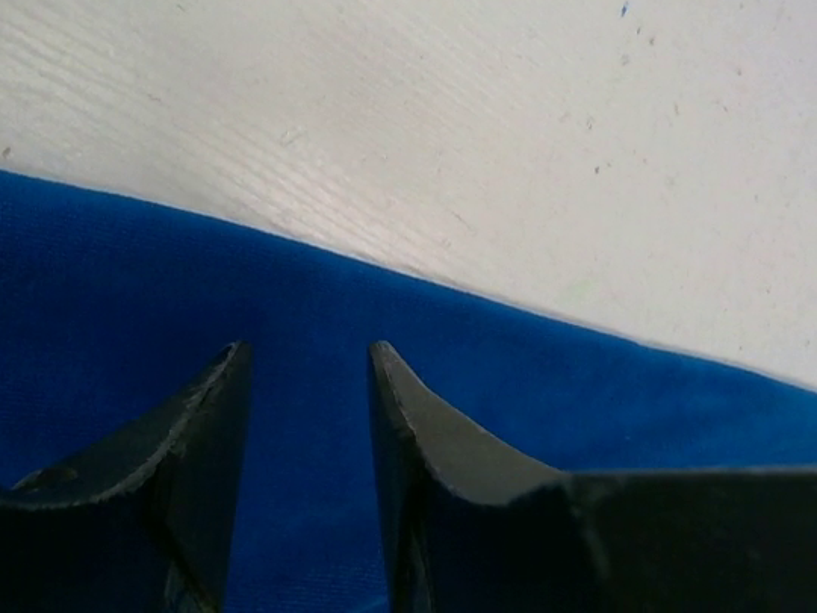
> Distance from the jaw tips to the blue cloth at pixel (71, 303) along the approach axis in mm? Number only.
18
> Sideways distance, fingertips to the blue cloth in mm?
left: 67
